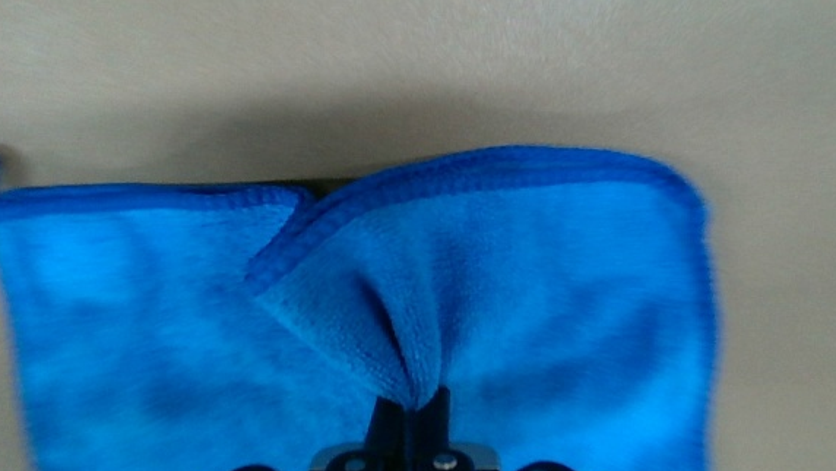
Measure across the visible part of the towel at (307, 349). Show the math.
Physical size ≈ 22.9 cm
Edges: (16, 360), (715, 335)
Size in the image = √((715 - 16)² + (360 - 335)²) = 699 px
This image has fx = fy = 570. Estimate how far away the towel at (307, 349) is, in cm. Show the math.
Distance = focal length · physical size / size in the image = 570 · 22.9 / 699 = 18.7 cm
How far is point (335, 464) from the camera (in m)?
0.118
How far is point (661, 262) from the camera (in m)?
0.178
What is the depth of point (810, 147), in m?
0.172
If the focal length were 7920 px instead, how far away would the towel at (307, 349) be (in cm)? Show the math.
Distance = focal length · physical size / size in the image = 7920 · 22.9 / 699 = 259.5 cm
